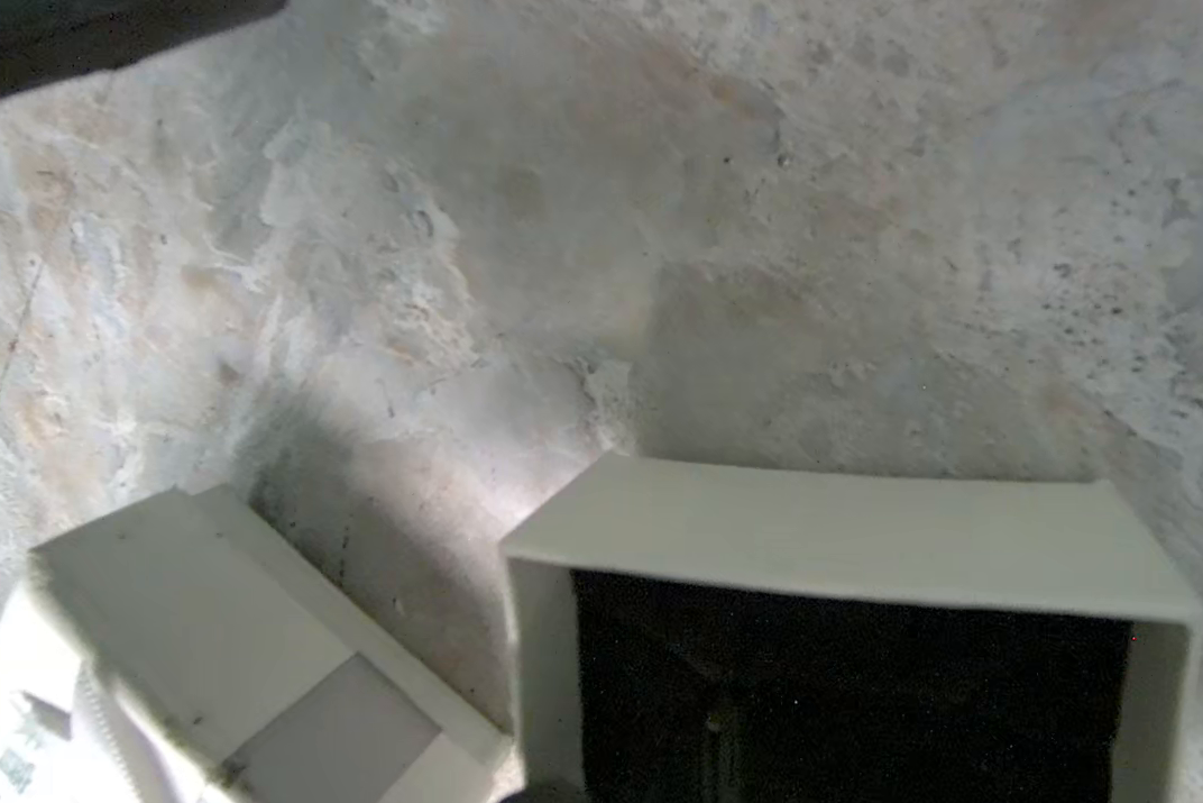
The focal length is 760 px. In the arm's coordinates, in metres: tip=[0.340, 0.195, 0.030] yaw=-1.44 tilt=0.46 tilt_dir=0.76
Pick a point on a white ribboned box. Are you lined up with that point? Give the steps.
White ribboned box: pixel (201, 723)
Going straight down, the gripper lands at: (754, 644)
Gap right in the picture ≈ -0.071 m
Gap up in the picture ≈ -0.004 m
Picture right, in the arm's axes = (cos(yaw), sin(yaw)) = (cos(-1.44), sin(-1.44)) = (0.130, -0.991)
Picture up, in the arm's axes = (-sin(yaw), cos(yaw)) = (0.991, 0.130)
Move = gap right × picture right + gap up × picture up = -0.071 × (0.130, -0.991) + (-0.004) × (0.991, 0.130) = (-0.013, 0.070) m
New position = tip + move = (0.340, 0.195) + (-0.013, 0.070) = (0.327, 0.265) m
Distance to move = √((-0.013)² + 0.070²) = 0.071 m
Lined up (within 0.02 m)? 0.071 ≥ 0.02, so no
